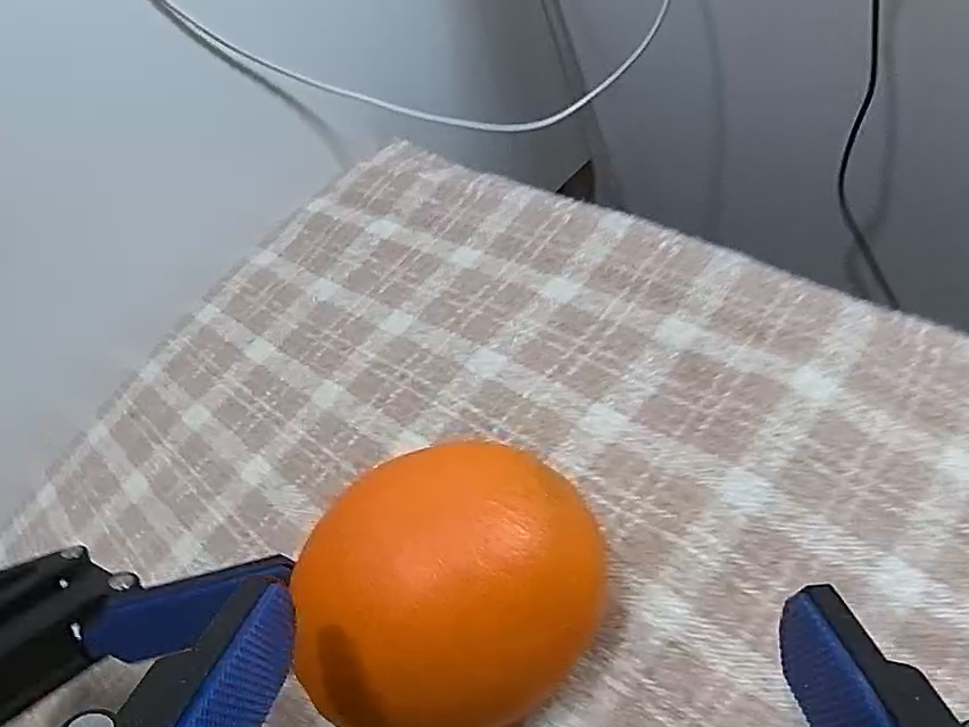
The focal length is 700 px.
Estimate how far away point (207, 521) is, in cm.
23.1
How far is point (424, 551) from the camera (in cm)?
13.4
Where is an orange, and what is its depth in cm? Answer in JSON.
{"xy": [448, 584], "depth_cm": 13.2}
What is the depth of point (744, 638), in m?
0.16
